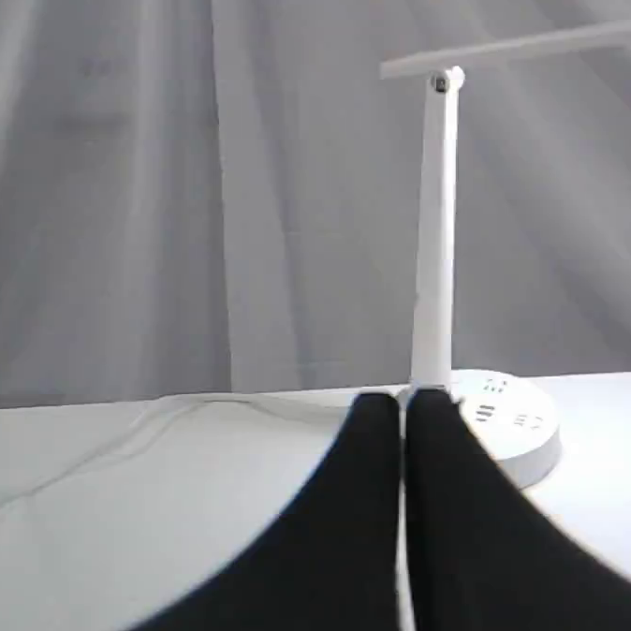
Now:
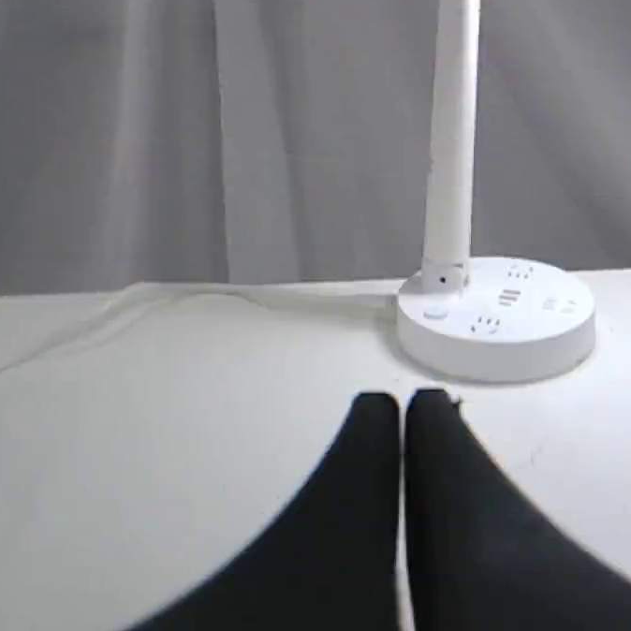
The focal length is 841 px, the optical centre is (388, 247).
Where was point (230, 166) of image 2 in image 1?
[233, 241]
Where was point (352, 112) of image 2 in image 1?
[346, 192]
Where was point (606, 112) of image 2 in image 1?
[582, 187]
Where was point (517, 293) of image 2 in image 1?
[492, 408]
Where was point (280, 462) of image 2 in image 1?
hidden
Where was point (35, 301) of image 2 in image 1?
[70, 412]
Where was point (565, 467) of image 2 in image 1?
hidden
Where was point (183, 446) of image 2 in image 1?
[209, 560]
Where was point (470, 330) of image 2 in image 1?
hidden
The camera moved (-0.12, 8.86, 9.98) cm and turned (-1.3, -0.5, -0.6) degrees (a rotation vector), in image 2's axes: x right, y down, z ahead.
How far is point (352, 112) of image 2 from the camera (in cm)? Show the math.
Same point in image 1: (346, 192)
Lens distortion: small
With the camera's turn undone = (346, 192) rotated by (1.3, 0.5, 0.6) degrees = (354, 172)
Parallax in y = 172 - 112 = 60 px
Pixels from centre = 172 - 247 = -75 px
Depth = (focal length * move down - pixels from centre * move ahead) / parallax = (841 * 8.86 - (-75) * 9.98) / 60 = (7451.26 - (-748.5)) / 60 = 8199.76 / 60 = 136.7 cm
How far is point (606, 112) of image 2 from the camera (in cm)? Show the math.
Same point in image 1: (582, 187)
Lens distortion: small
With the camera's turn undone = (582, 187) rotated by (1.3, 0.5, 0.6) degrees = (591, 170)
Parallax in y = 170 - 112 = 58 px
Pixels from centre = 170 - 247 = -77 px
Depth = (focal length * move down - pixels from centre * move ahead) / parallax = (841 * 8.86 - (-77) * 9.98) / 58 = (7451.26 - (-768.46)) / 58 = 8219.72 / 58 = 141.7 cm
